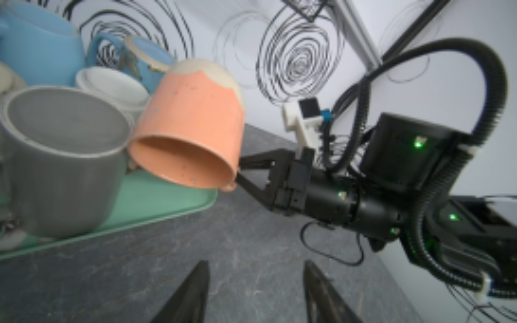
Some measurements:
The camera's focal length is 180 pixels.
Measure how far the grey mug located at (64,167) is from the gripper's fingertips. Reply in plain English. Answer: Distance is 14.7 cm.
